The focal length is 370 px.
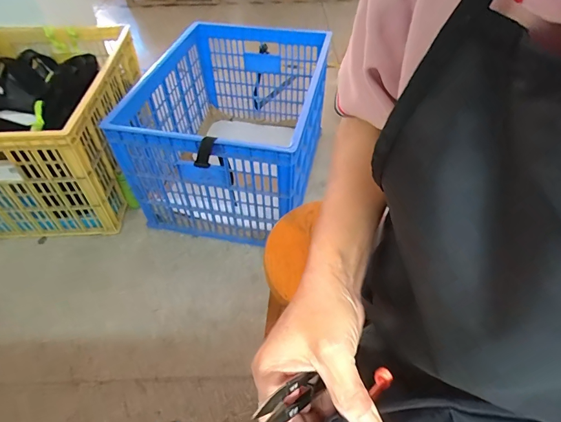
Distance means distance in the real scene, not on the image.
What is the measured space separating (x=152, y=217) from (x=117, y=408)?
74.4 cm

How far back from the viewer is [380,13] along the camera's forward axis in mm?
224

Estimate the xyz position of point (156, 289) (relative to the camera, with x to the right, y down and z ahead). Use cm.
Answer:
(-47.2, 29.8, 141.4)

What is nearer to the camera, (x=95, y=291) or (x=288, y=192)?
(x=288, y=192)

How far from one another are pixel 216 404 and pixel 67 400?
46.0 centimetres

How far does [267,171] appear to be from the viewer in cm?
119.2

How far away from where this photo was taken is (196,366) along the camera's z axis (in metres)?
1.201

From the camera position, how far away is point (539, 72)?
12.6cm

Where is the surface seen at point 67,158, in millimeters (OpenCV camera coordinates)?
(-760, -188, 1329)

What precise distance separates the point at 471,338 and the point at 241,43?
1.831 meters

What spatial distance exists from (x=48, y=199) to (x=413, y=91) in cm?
167.9

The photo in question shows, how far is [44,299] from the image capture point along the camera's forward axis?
55.84 inches

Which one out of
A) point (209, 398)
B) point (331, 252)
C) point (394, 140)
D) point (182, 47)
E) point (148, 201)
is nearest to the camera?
point (394, 140)

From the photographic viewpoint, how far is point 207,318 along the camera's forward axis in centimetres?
133.0

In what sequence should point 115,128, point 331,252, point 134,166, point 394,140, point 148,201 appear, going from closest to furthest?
point 394,140, point 331,252, point 115,128, point 134,166, point 148,201

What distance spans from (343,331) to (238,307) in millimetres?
1196

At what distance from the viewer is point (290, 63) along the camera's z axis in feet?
6.015

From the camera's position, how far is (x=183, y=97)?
1.786m

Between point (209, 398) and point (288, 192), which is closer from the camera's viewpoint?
point (209, 398)

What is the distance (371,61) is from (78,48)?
2.430 metres

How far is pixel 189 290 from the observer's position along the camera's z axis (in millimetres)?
1404

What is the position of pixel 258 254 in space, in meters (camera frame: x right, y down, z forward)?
(-0.089, 0.175, 1.495)

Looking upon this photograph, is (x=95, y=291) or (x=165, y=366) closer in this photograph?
(x=165, y=366)
